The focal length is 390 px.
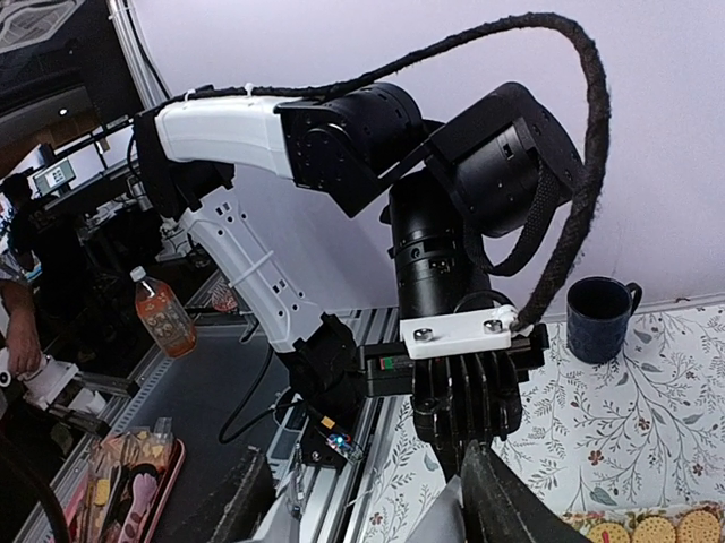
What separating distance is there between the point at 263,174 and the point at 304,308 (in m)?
0.288

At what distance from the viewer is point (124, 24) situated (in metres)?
0.465

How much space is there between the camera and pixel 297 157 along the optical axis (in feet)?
0.767

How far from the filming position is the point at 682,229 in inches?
17.81

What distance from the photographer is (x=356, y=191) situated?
220 mm

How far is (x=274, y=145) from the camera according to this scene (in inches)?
9.60

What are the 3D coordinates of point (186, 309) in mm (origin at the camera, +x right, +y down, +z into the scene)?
(-459, 105, 924)

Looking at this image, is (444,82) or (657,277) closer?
(444,82)

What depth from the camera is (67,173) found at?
274.2cm

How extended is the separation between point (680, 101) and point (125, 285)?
149.03 inches

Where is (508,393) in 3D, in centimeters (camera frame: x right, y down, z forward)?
(4.6, 4.0, 11.3)

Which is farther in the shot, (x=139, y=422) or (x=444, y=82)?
(x=139, y=422)

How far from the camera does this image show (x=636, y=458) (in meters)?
0.315

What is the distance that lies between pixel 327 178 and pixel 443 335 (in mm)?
133

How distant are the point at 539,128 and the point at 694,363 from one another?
45.8cm

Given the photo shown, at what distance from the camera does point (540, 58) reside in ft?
1.304

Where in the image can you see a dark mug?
[600,317]

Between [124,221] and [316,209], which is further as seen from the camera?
[124,221]
